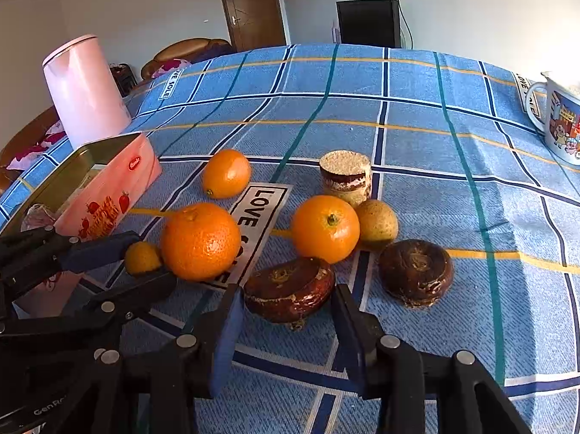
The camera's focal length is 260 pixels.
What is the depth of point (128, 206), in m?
0.207
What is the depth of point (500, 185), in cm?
15.4
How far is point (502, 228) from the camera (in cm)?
12.8
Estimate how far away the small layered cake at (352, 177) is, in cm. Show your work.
Real span ≈ 3.1 cm
Endpoints: (322, 182), (371, 175)
Span in the image = √((371 − 322)² + (182 − 175)²) = 49 px
Distance from the camera = focal length × real span / span in the image = 260 × 3.1 / 49 = 16.4 cm
